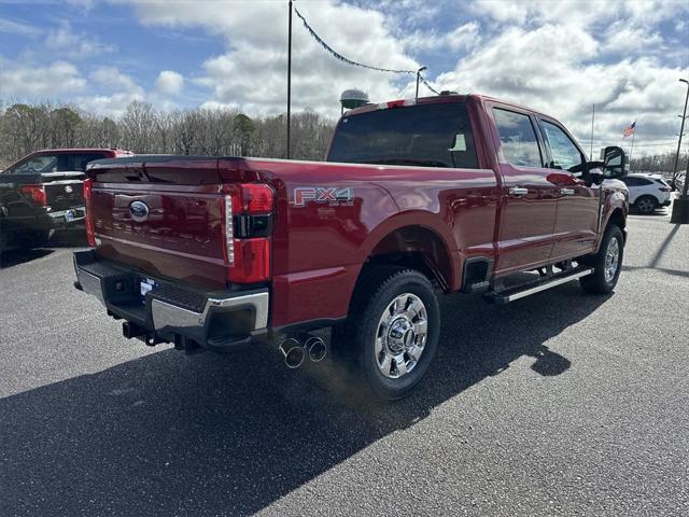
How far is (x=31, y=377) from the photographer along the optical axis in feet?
11.4

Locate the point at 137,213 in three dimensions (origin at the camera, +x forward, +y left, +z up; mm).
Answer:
(2850, 1253, 270)

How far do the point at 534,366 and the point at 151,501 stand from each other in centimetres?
291

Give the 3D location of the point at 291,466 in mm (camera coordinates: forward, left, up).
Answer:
(2508, 284, -1109)

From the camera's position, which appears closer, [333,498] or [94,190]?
[333,498]

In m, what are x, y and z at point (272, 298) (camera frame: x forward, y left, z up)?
(2.37, 0.36, -0.20)

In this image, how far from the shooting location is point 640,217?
17125 millimetres

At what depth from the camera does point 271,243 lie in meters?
2.30

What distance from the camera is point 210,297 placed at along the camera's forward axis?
2219mm

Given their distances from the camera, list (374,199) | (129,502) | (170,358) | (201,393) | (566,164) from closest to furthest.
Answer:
(129,502) < (374,199) < (201,393) < (170,358) < (566,164)

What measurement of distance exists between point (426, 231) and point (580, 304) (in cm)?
326

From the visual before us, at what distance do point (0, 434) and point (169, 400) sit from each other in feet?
3.07

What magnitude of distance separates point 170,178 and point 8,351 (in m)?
2.65

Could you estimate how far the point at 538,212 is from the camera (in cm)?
426

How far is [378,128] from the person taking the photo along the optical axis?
4.29 metres

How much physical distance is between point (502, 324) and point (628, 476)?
7.88ft

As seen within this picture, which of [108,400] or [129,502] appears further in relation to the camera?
[108,400]

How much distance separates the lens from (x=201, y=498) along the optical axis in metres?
2.25

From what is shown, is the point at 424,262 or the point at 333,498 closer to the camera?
the point at 333,498

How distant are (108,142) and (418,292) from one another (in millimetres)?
52987

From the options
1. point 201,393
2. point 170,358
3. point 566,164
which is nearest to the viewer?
point 201,393

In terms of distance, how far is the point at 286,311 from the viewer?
244 centimetres

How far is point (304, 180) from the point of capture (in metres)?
2.39
